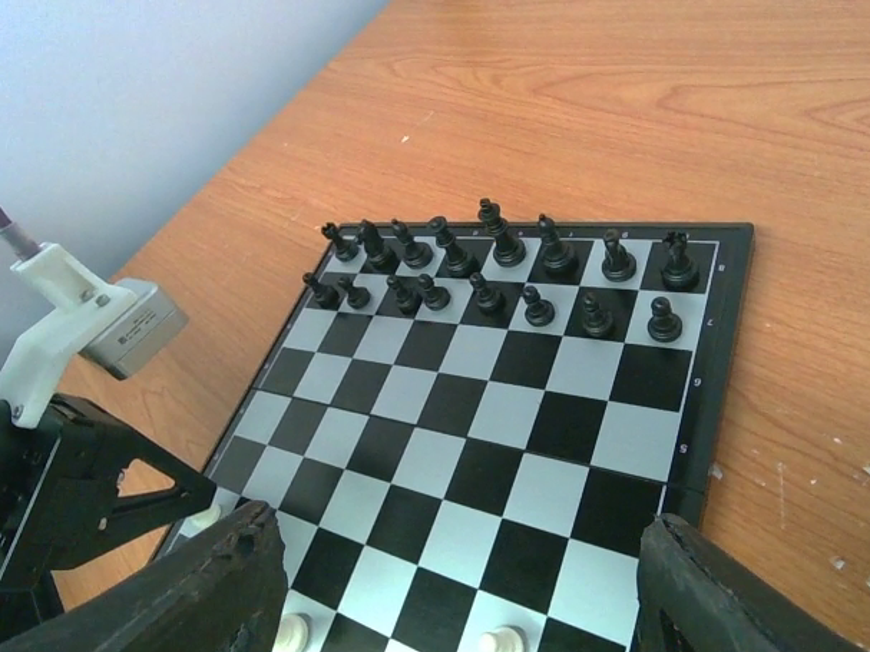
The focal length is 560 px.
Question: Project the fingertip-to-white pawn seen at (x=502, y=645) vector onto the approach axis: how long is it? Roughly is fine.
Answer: 7 centimetres

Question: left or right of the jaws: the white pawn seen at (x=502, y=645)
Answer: Right

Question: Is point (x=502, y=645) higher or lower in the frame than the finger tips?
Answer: Lower

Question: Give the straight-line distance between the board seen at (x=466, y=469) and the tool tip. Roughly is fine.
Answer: 17 centimetres

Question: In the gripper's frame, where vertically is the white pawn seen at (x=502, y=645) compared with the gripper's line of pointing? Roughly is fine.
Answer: 13 centimetres down

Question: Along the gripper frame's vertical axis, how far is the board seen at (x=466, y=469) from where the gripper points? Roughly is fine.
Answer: 11 centimetres down

